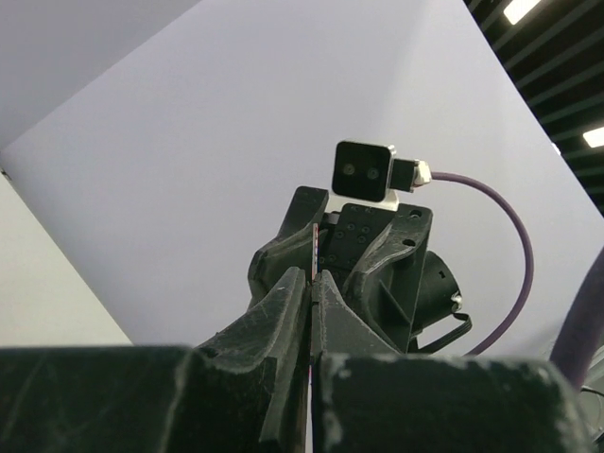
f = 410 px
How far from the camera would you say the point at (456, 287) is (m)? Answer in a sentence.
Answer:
Along the camera's viewing axis, the point at (456, 287) is 0.322 m out.
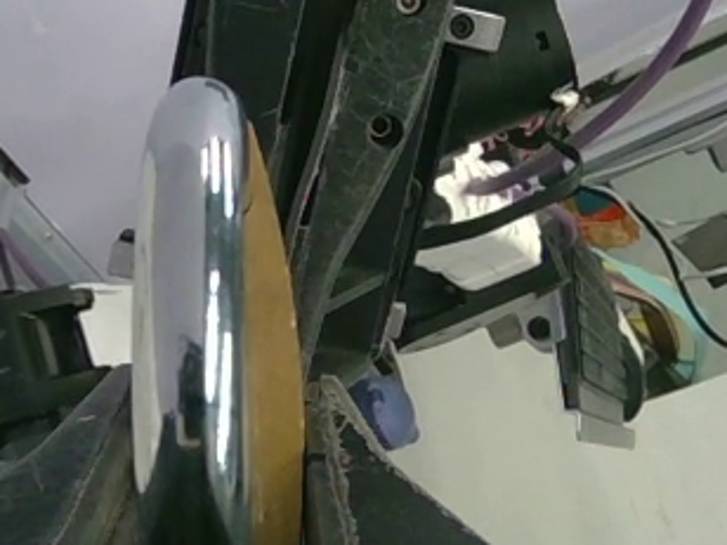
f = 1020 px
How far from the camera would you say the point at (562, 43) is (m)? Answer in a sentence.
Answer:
Along the camera's viewing axis, the point at (562, 43) is 0.334 m out.
